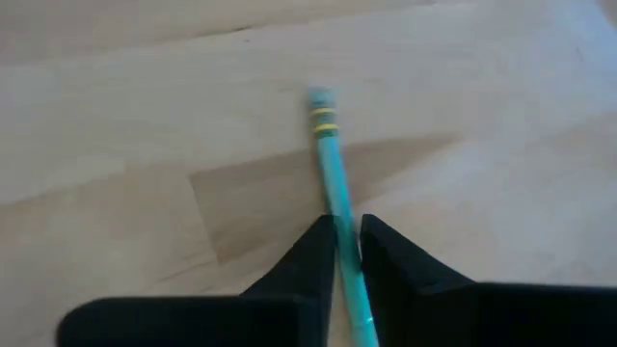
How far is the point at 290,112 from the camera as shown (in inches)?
3.71

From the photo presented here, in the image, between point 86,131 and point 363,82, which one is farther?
point 363,82

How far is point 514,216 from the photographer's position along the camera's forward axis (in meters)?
0.11

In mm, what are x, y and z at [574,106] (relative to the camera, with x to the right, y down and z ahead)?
(110, -29, 131)

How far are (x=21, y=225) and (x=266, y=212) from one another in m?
0.06

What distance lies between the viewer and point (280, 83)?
0.316 feet

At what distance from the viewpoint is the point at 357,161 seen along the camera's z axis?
0.10m

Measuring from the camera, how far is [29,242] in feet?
0.24

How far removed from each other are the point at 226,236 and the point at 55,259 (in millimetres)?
39

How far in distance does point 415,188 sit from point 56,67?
108 mm

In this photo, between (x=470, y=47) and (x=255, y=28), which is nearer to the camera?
(x=255, y=28)

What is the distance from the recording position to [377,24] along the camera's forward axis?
0.11 meters

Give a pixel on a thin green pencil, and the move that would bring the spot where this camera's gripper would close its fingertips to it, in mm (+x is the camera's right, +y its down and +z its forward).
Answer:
[330, 155], offset (-6, -24, -16)

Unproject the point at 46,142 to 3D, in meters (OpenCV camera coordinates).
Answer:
(-0.068, -0.008, 0.079)

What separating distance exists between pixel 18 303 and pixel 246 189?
0.06 meters

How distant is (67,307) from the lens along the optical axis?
7.2cm

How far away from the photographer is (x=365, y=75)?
0.10m

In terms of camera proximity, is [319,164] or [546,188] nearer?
[319,164]
